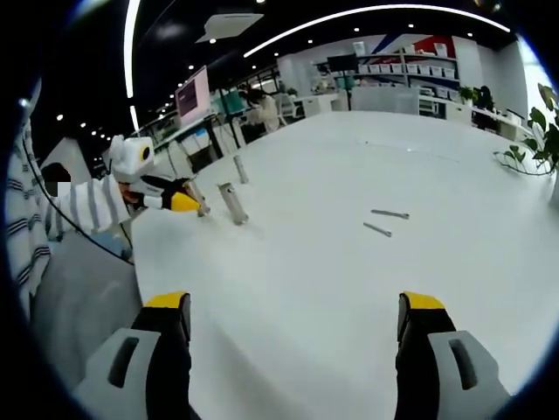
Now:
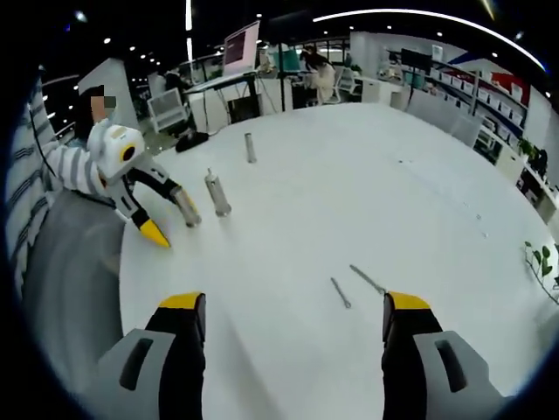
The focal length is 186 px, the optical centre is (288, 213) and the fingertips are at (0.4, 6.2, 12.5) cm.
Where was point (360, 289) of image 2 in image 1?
[390, 221]
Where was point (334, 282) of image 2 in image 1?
[368, 225]
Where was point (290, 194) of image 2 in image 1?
[293, 190]
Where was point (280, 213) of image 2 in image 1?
[293, 204]
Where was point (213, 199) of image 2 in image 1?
[230, 209]
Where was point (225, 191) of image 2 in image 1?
[239, 200]
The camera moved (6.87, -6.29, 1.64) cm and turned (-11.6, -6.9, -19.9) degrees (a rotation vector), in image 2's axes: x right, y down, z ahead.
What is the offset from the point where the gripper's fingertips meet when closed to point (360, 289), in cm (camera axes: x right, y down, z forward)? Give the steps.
In image 1: (390, 221)
Lens distortion: large, but it has little effect on this depth
Without the rotation = (390, 221) rotated by (11.6, 6.9, 19.9) degrees = (417, 224)
Disparity in y = 224 - 289 = -65 px
Pixels from centre = 224 - 213 = 11 px
Depth = (focal length × move down - pixels from centre × move ahead) / disparity = (186 × (-6.29) - 11 × 1.64) / (-65) = (-1169.94 - 18.04) / (-65) = -1187.98 / (-65) = 18.3 cm
Right of the camera ≈ 8.0 cm
Down from the camera ≈ 8.4 cm
Offset = (right, down, depth) - fingertips = (8.0, 8.4, 18.3) - (0.4, 6.2, 12.5) = (7.6, 2.2, 5.8) cm
If I closed now, would that point be between the fingertips? no
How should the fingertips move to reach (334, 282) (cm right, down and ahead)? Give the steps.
In image 1: (368, 225)
Lens distortion: small
Without the rotation = (368, 225) rotated by (11.6, 6.9, 19.9) degrees = (392, 220)
Disparity in y = 220 - 282 = -62 px
Pixels from centre = 220 - 213 = 7 px
Depth = (focal length × move down - pixels from centre × move ahead) / disparity = (186 × (-6.29) - 7 × 1.64) / (-62) = (-1169.94 - 11.48) / (-62) = -1181.42 / (-62) = 19.1 cm
Right of the camera ≈ 5.1 cm
Down from the camera ≈ 7.5 cm
Offset = (right, down, depth) - fingertips = (5.1, 7.5, 19.1) - (0.4, 6.2, 12.5) = (4.7, 1.3, 6.6) cm
If I closed now, would that point be between the fingertips? no
